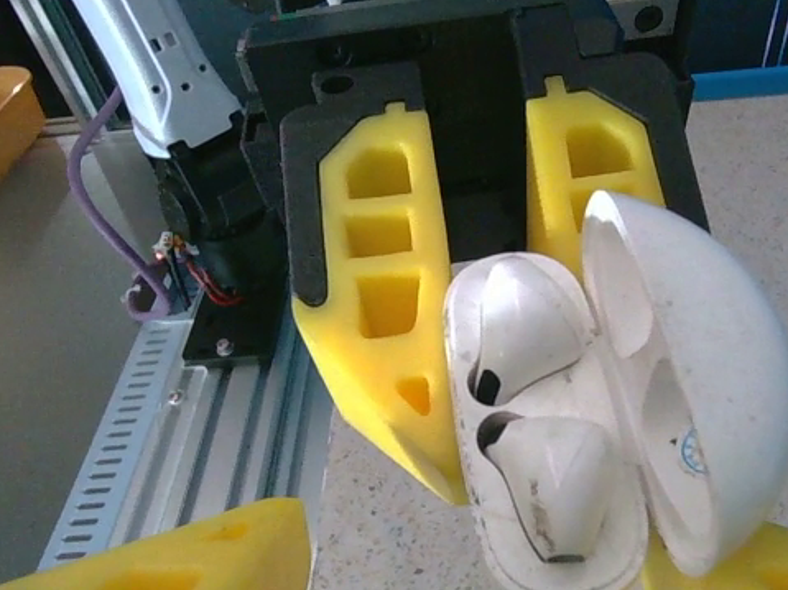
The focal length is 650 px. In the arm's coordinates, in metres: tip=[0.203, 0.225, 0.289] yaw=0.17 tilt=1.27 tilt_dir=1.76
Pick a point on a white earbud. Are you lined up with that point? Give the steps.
White earbud: pixel (556, 464)
Spot straight below the gripper: (472, 529)
Error right in the picture ≈ 0.011 m
Error up in the picture ≈ -0.004 m
Picture right, in the arm's axes = (cos(yaw), sin(yaw)) = (cos(0.17), sin(0.17)) = (0.986, 0.169)
Picture up, in the arm's axes = (-sin(yaw), cos(yaw)) = (-0.169, 0.986)
Move = error right · picture right + error up · picture up = 0.011 · (0.986, 0.169) + (-0.004) · (-0.169, 0.986) = (0.012, -0.002) m
Target = tip + move = (0.203, 0.225) + (0.012, -0.002) = (0.215, 0.223) m
Distance to move = √(0.012² + (-0.002)²) = 0.012 m
Lined up (within 0.02 m)? 0.012 < 0.02, so yes
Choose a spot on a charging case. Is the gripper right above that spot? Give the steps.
Charging case: pixel (685, 370)
Spot straight below the gripper: (472, 529)
Error right in the picture ≈ 0.023 m
Error up in the picture ≈ -0.001 m
Picture right, in the arm's axes = (cos(yaw), sin(yaw)) = (cos(0.17), sin(0.17)) = (0.986, 0.169)
Picture up, in the arm's axes = (-sin(yaw), cos(yaw)) = (-0.169, 0.986)
Move = error right · picture right + error up · picture up = 0.023 · (0.986, 0.169) + (-0.001) · (-0.169, 0.986) = (0.023, 0.003) m
Target = tip + move = (0.203, 0.225) + (0.023, 0.003) = (0.226, 0.228) m
Distance to move = √(0.023² + 0.003²) = 0.023 m
Lined up (within 0.02 m)? 0.023 ≥ 0.02, so no
